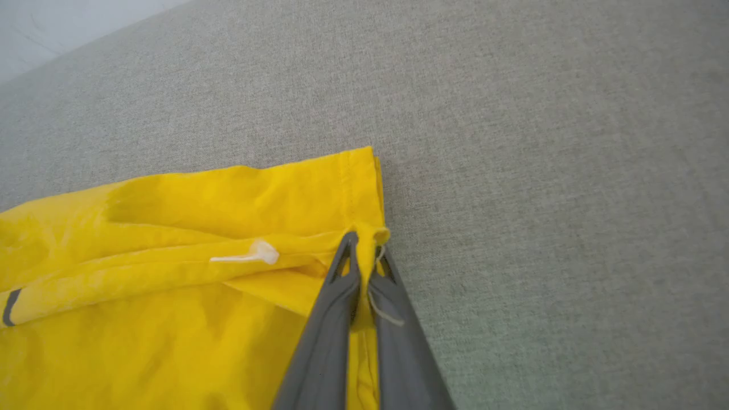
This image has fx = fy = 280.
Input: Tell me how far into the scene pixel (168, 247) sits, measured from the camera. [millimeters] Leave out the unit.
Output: 133
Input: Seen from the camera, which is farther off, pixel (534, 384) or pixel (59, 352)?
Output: pixel (59, 352)
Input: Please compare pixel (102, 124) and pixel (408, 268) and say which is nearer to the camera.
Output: pixel (408, 268)
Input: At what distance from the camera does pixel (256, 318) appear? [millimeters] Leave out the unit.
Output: 123
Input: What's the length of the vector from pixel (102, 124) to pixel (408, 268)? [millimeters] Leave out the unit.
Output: 260
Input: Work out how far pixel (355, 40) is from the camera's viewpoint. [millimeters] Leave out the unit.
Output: 186
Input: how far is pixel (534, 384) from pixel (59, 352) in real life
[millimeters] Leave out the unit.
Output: 236
